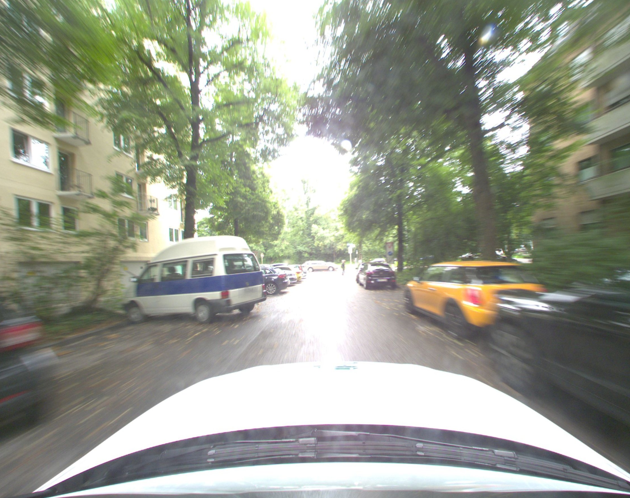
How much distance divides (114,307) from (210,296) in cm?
410

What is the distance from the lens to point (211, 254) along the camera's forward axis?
7.53 m

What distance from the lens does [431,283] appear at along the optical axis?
6.07 metres

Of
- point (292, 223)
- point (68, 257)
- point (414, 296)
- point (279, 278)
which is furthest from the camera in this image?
point (292, 223)

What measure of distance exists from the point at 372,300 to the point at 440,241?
7081 millimetres

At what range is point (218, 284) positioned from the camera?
7.19 meters

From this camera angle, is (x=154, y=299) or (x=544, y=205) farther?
(x=544, y=205)

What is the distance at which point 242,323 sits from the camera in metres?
7.09

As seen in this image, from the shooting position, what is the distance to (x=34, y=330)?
301 cm

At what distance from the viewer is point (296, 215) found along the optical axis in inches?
2711

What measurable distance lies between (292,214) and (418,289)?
65816 mm

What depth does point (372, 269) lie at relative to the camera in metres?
14.5

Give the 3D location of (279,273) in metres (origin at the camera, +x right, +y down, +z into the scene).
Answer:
(-1.73, 1.24, 13.93)

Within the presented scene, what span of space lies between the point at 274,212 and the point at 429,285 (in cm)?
1627

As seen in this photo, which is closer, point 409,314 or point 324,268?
point 409,314

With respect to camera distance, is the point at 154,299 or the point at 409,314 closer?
the point at 409,314

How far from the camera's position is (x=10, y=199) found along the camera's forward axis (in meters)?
12.1

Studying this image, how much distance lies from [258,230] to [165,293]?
14.8 metres

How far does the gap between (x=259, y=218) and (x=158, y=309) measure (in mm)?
13547

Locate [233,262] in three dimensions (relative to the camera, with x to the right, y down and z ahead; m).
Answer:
(-2.59, 0.45, 8.94)

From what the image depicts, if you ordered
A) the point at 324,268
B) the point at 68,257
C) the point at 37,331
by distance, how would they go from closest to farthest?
the point at 37,331 → the point at 68,257 → the point at 324,268

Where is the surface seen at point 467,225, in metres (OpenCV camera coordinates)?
(8.13, -1.21, 14.06)

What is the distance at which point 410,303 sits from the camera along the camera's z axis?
7.40 meters
